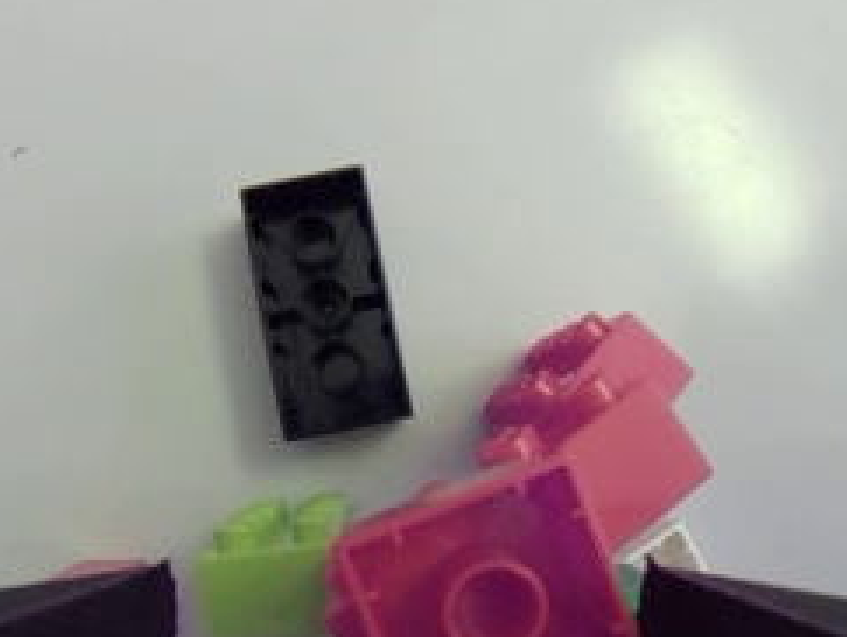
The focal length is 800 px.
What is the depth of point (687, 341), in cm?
21.5
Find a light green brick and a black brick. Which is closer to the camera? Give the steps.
Light green brick: at (264, 565), depth: about 14.7 cm
Black brick: at (327, 306), depth: about 19.4 cm
Comparison: 14.7 < 19.4
Closer to the camera: light green brick
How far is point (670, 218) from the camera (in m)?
0.217
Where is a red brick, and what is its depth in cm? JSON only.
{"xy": [491, 610], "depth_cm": 9.7}
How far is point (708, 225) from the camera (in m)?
0.217
